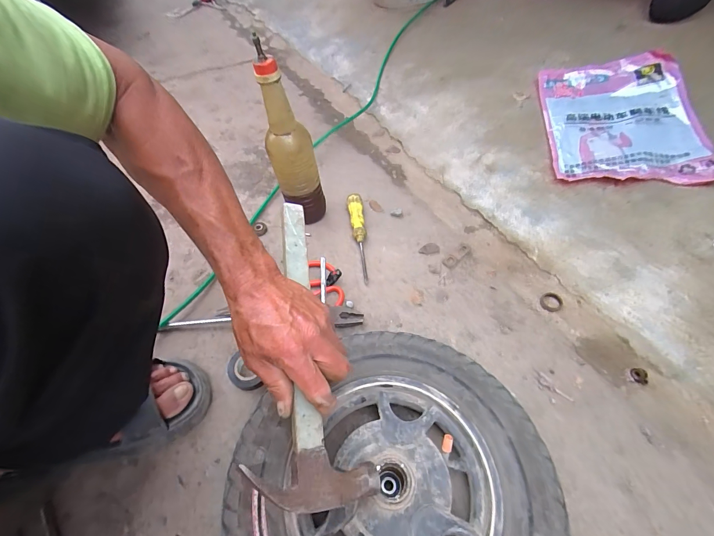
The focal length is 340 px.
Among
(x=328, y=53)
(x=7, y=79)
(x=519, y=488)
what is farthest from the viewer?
(x=328, y=53)

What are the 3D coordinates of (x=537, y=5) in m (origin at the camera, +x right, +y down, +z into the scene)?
(0.515, -0.750, 0.995)

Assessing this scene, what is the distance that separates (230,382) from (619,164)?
29.32 inches

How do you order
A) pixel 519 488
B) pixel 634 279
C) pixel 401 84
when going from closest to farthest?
pixel 519 488 → pixel 634 279 → pixel 401 84

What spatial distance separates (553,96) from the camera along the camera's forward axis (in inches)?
30.03

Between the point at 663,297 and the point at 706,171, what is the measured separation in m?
0.250

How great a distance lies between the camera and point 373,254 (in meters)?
0.621

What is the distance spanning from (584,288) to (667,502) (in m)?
0.282

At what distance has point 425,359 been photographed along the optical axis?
0.423m

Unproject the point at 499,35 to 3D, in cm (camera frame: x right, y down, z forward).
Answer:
(38.6, -62.9, 94.1)

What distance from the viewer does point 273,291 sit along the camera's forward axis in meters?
0.332

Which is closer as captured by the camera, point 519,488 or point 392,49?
point 519,488

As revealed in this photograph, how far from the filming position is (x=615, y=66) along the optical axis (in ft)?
2.504

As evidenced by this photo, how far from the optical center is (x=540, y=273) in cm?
58.2

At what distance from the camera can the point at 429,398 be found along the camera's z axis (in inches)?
16.13

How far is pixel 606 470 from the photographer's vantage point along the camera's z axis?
0.419m

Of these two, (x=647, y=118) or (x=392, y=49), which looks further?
(x=392, y=49)

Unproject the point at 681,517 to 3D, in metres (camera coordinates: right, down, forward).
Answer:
(0.362, 0.279, 0.391)

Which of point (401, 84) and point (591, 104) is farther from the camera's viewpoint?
point (401, 84)

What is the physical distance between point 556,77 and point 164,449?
1012 mm

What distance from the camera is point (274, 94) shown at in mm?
498

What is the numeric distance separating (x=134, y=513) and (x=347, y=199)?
1.858 ft

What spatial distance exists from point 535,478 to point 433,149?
0.627 meters
